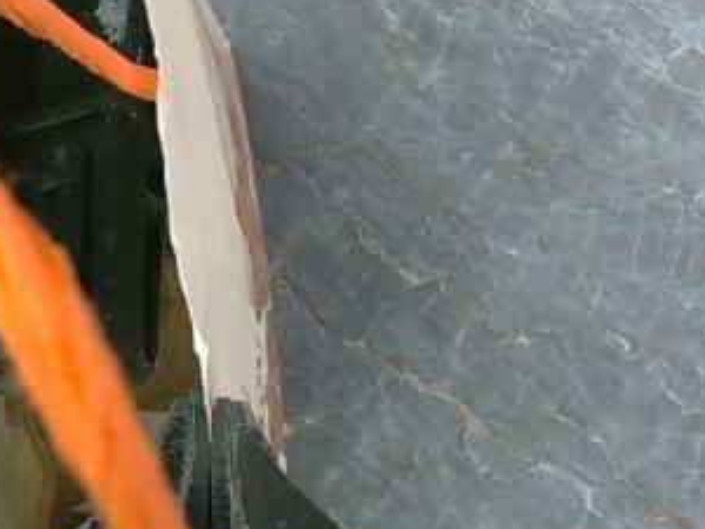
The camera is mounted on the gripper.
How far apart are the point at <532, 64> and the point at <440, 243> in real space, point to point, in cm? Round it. 9 cm
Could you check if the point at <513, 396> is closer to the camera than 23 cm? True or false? false
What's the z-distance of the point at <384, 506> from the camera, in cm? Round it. 40 cm
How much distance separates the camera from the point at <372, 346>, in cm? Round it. 40 cm
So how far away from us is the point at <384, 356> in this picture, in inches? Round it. 16 in
